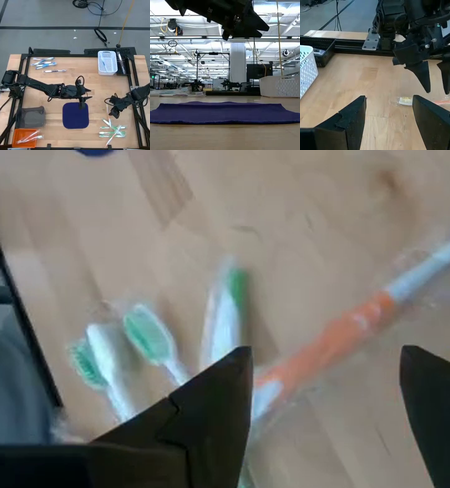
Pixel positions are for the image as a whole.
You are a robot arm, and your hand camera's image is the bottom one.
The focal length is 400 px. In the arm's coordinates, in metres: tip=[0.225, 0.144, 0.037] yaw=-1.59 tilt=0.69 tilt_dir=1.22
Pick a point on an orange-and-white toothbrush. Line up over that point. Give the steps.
Orange-and-white toothbrush: at (422, 280)
Where the gripper would land: (375, 338)
Error right in the picture ~ 0.014 m
Error up in the picture ~ 0.020 m
Picture right, in the arm's axes = (cos(yaw), sin(yaw)) = (cos(-1.59), sin(-1.59)) = (-0.019, -1.000)
Picture up, in the arm's axes = (-sin(yaw), cos(yaw)) = (1.000, -0.019)
Move = error right * picture right + error up * picture up = 0.014 * (-0.019, -1.000) + 0.020 * (1.000, -0.019) = (0.020, -0.014) m
New position = tip + move = (0.225, 0.144) + (0.020, -0.014) = (0.245, 0.130) m
Distance to move = sqrt(0.020**2 + (-0.014)**2) = 0.024 m
Lined up before the move (within 0.02 m)? 0.024 >= 0.02, so no
